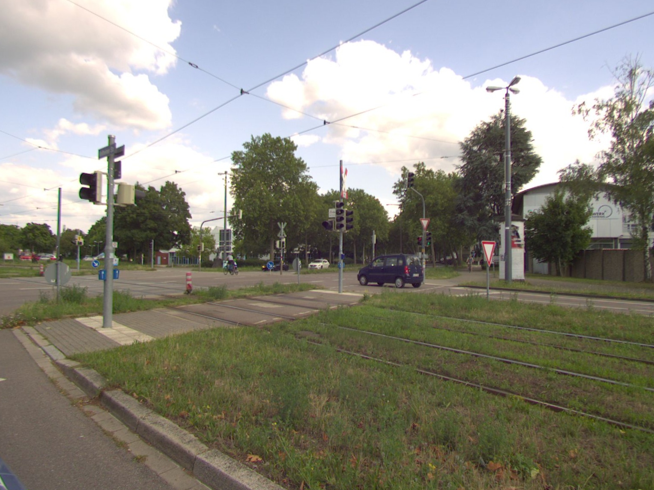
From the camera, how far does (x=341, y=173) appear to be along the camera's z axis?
16983mm

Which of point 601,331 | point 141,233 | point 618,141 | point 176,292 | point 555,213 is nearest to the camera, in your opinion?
point 601,331

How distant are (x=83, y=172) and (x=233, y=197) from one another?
55.6m

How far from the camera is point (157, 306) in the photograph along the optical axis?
1194cm

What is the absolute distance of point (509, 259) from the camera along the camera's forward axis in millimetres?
22560

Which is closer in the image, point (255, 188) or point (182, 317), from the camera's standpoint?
point (182, 317)

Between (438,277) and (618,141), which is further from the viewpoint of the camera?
(438,277)

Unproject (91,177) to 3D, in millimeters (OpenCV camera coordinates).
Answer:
(-4456, -1239, 8041)

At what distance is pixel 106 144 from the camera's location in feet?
26.5

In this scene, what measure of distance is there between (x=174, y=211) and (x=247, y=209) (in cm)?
1768

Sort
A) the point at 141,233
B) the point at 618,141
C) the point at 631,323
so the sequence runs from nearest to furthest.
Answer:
the point at 631,323 < the point at 618,141 < the point at 141,233

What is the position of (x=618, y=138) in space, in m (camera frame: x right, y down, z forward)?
(18.07, -6.43, 26.63)

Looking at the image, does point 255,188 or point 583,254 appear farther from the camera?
point 255,188

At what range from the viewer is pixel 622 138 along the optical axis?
1046 inches

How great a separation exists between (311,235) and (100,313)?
62.5 m

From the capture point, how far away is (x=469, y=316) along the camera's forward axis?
34.3ft

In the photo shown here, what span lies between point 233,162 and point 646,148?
45.0 m

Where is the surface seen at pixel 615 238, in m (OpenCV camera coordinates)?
(30.43, -0.71, 45.31)

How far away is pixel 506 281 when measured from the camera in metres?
22.6

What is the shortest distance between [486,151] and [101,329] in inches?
1867

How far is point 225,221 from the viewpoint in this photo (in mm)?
51043

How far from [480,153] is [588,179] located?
20993 mm

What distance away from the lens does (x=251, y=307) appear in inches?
489
